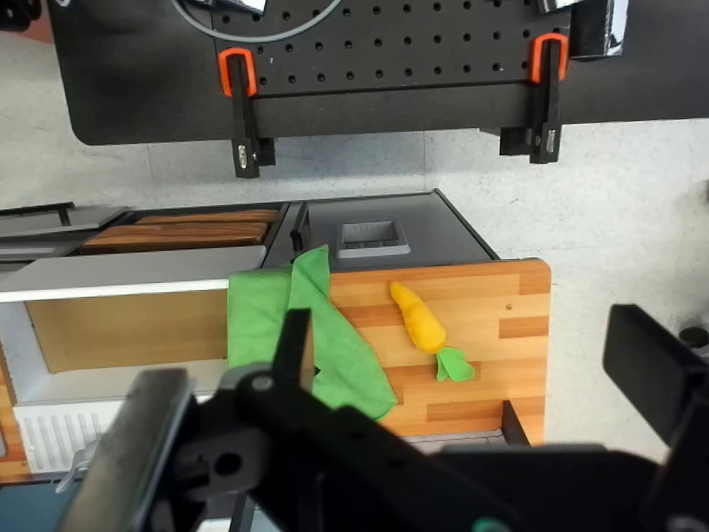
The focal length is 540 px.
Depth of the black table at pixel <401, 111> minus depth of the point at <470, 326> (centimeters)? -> About -21.9 centimeters
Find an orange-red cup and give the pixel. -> No orange-red cup in this image
